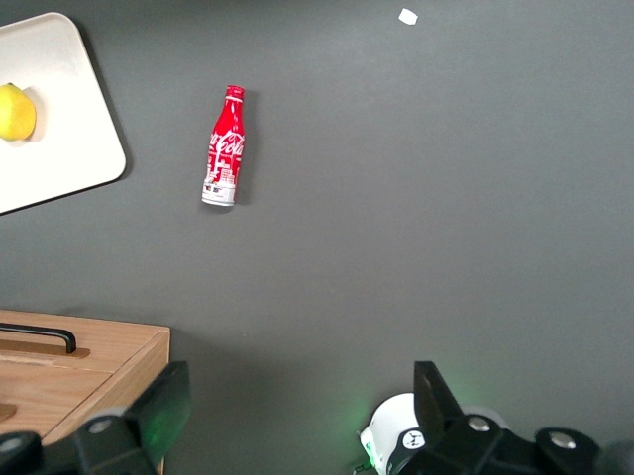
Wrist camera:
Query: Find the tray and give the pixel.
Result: (x=70, y=118)
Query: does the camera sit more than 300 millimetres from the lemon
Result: Yes
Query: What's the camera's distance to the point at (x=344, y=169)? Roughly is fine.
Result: 649 millimetres
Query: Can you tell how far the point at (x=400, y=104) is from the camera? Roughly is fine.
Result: 634 millimetres
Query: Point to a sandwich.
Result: No sandwich in this image
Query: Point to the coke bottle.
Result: (x=223, y=143)
